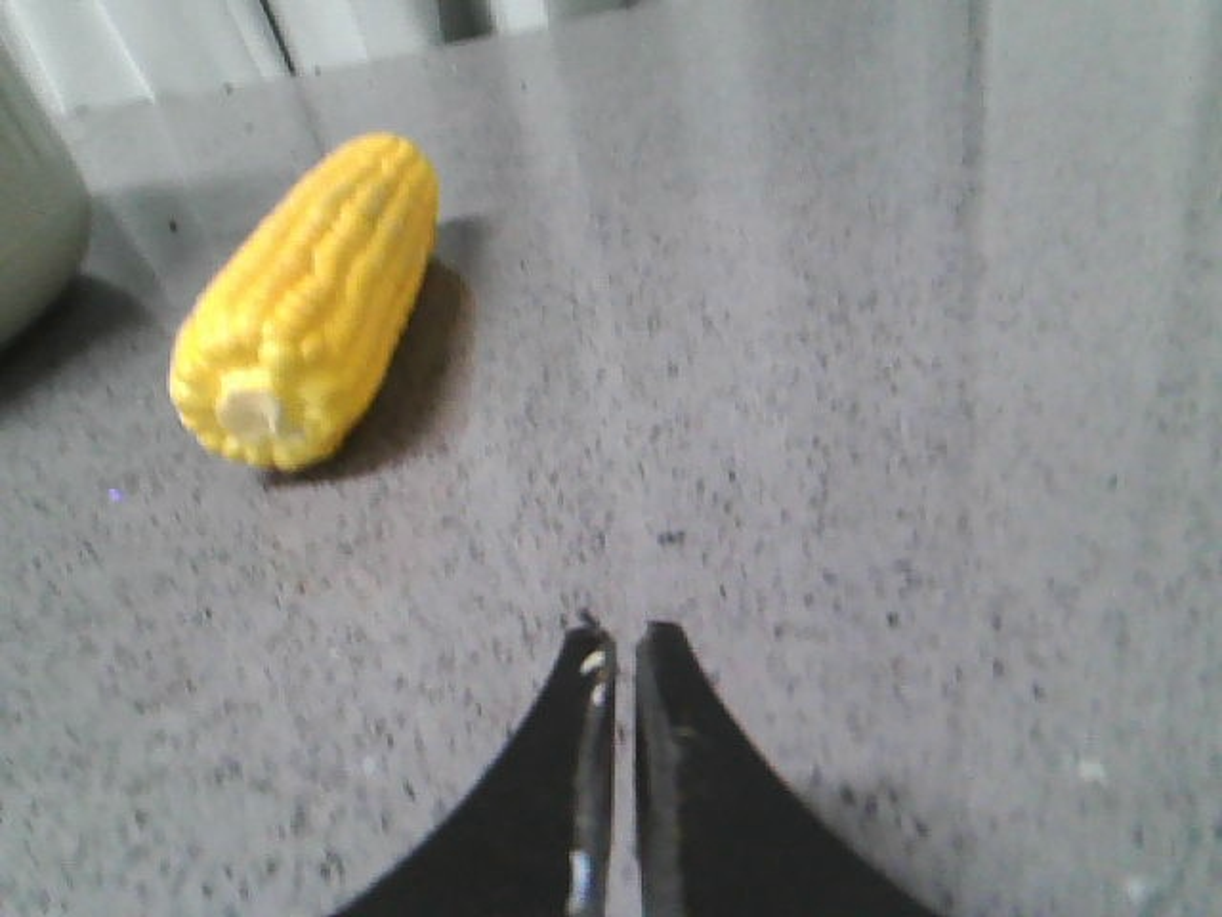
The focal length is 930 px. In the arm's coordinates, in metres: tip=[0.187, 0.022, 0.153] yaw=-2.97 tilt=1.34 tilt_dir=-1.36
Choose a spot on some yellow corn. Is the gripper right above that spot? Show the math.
Yellow corn: pixel (287, 342)
Spot straight below the gripper: (686, 884)
Error right in the picture ~ -0.077 m
Error up in the picture ~ 0.119 m
Picture right, in the arm's axes = (cos(yaw), sin(yaw)) = (cos(-2.97), sin(-2.97)) = (-0.985, -0.171)
Picture up, in the arm's axes = (-sin(yaw), cos(yaw)) = (0.171, -0.985)
Move = error right * picture right + error up * picture up = -0.077 * (-0.985, -0.171) + 0.119 * (0.171, -0.985) = (0.096, -0.104) m
Target = tip + move = (0.187, 0.022) + (0.096, -0.104) = (0.283, -0.082) m
Length of the move = sqrt(0.096**2 + (-0.104)**2) = 0.142 m
Lined up (within 0.02 m)? 0.142 >= 0.02, so no
